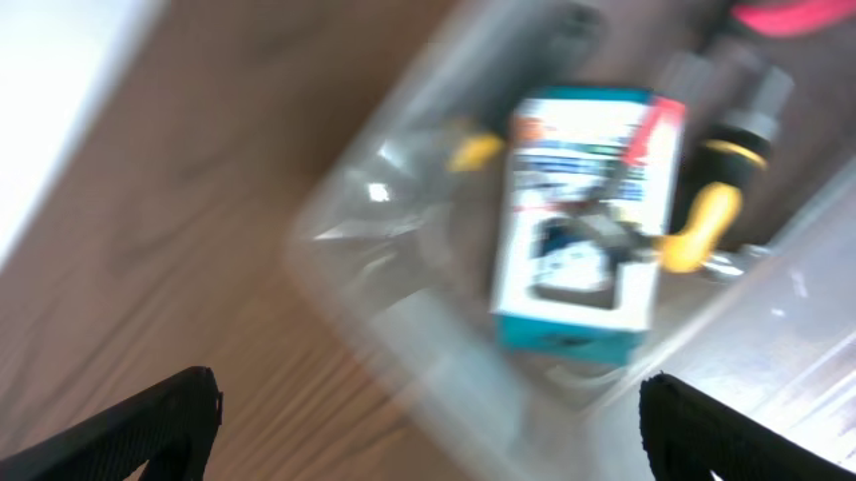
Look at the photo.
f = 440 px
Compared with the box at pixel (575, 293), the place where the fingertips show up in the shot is lower.
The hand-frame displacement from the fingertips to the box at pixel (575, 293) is 0.079 m to the right, 0.057 m down and 0.129 m forward.
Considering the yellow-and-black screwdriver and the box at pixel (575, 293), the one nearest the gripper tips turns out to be the box.
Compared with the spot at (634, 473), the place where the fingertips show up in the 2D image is higher.
